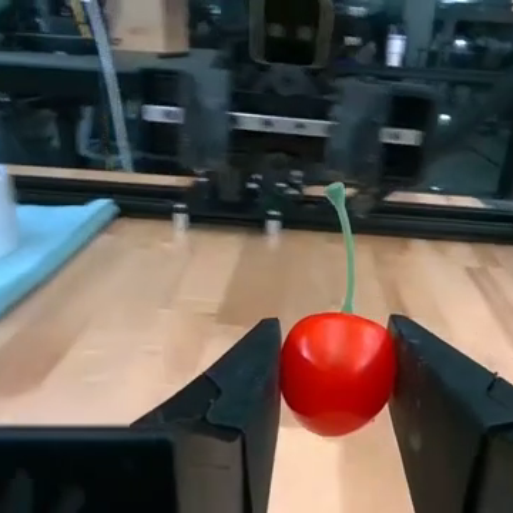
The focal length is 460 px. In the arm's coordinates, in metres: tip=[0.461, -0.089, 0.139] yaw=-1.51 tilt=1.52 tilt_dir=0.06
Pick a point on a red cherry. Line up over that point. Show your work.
Red cherry: at (335, 374)
Where the gripper would land: below the picture
Gap right in the picture ≈ -0.002 m
Gap up in the picture ≈ -0.018 m, ignoring height (the point only appears above the landing spot because of the viewpoint)
Picture right, in the arm's axes = (cos(yaw), sin(yaw)) = (cos(-1.51), sin(-1.51)) = (0.061, -0.998)
Picture up, in the arm's axes = (-sin(yaw), cos(yaw)) = (0.998, 0.061)
Move = gap right · picture right + gap up · picture up = -0.002 · (0.061, -0.998) + (-0.018) · (0.998, 0.061) = (-0.018, 0.001) m
New position = tip + move = (0.461, -0.089) + (-0.018, 0.001) = (0.443, -0.088) m
Distance to move = √((-0.018)² + 0.001²) = 0.018 m
Lined up before moving (within 0.02 m)? 0.018 < 0.02, so yes
